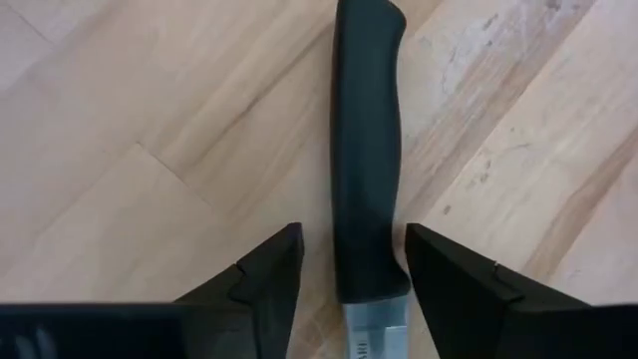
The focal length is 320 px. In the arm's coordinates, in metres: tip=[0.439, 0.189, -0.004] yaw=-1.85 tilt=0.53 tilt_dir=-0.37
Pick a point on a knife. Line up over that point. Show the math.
Knife: pixel (368, 150)
Going straight down, the gripper lands at: (351, 236)
Error right in the picture ~ 0.002 m
Error up in the picture ~ 0.025 m
Picture right, in the arm's axes = (cos(yaw), sin(yaw)) = (cos(-1.85), sin(-1.85)) = (-0.276, -0.961)
Picture up, in the arm's axes = (-sin(yaw), cos(yaw)) = (0.961, -0.276)
Move = error right * picture right + error up * picture up = 0.002 * (-0.276, -0.961) + 0.025 * (0.961, -0.276) = (0.023, -0.009) m
Goal = tip + move = (0.439, 0.189) + (0.023, -0.009) = (0.462, 0.180) m
Length of the move = sqrt(0.023**2 + (-0.009)**2) = 0.025 m
Lined up before moving (within 0.02 m)? 0.025 >= 0.02, so no
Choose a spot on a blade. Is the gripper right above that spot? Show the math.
Blade: pixel (377, 334)
Going straight down, the gripper lands at: (351, 236)
Error right in the picture ~ 0.006 m
Error up in the picture ~ -0.028 m
Picture right, in the arm's axes = (cos(yaw), sin(yaw)) = (cos(-1.85), sin(-1.85)) = (-0.276, -0.961)
Picture up, in the arm's axes = (-sin(yaw), cos(yaw)) = (0.961, -0.276)
Move = error right * picture right + error up * picture up = 0.006 * (-0.276, -0.961) + (-0.028) * (0.961, -0.276) = (-0.029, 0.002) m
Goal = tip + move = (0.439, 0.189) + (-0.029, 0.002) = (0.410, 0.191) m
Length of the move = sqrt((-0.029)**2 + 0.002**2) = 0.029 m
Lined up (within 0.02 m)? 0.029 >= 0.02, so no
